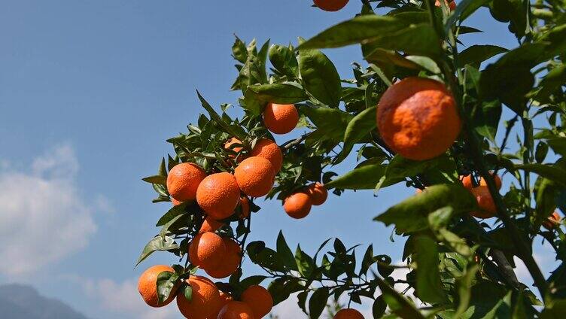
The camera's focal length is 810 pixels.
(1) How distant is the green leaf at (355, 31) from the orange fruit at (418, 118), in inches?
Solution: ~4.0 inches
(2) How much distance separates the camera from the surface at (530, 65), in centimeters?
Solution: ~70.0 centimeters
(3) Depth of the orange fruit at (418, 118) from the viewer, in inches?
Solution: ~26.6 inches
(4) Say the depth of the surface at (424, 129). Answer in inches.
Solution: ~26.5 inches
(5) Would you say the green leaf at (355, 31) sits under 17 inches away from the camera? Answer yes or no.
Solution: No
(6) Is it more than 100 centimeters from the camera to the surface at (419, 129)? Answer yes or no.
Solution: No
